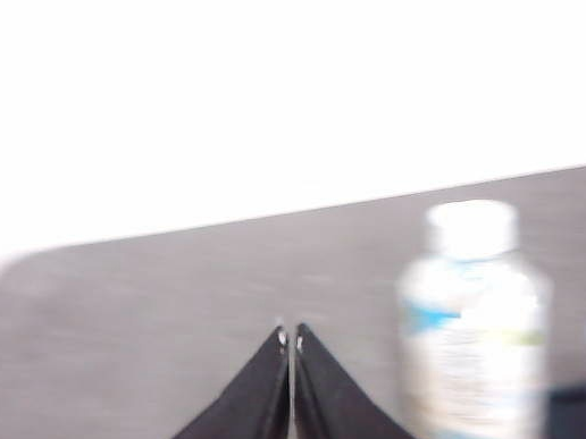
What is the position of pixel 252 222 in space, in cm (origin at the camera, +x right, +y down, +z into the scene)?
(-5.7, 0.5, 72.9)

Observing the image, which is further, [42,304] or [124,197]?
[124,197]

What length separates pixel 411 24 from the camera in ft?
2.18

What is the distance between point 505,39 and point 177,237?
51.8 cm

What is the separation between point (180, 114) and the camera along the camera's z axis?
0.68m

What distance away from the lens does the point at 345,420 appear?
0.263 feet

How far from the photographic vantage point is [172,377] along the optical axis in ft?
1.55

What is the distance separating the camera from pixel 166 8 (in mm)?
629

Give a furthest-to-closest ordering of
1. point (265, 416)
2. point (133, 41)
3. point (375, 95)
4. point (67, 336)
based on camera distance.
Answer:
1. point (375, 95)
2. point (133, 41)
3. point (67, 336)
4. point (265, 416)

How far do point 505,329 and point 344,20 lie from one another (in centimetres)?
50.0

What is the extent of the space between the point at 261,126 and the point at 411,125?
21.1cm

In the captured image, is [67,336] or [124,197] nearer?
[67,336]

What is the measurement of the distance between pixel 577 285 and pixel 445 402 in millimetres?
330

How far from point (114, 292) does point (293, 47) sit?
0.38 m

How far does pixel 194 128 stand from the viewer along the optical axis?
2.250 feet

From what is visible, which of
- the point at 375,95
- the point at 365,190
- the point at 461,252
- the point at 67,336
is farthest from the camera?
the point at 365,190

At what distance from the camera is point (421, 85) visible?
702 mm

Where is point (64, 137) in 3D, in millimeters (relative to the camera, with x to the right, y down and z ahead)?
(-298, -107, 673)

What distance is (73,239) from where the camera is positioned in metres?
0.73

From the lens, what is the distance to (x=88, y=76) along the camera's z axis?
651mm

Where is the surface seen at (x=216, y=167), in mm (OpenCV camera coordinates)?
(-106, -72, 710)

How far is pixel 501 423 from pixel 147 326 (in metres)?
0.37

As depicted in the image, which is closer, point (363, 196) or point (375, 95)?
point (375, 95)
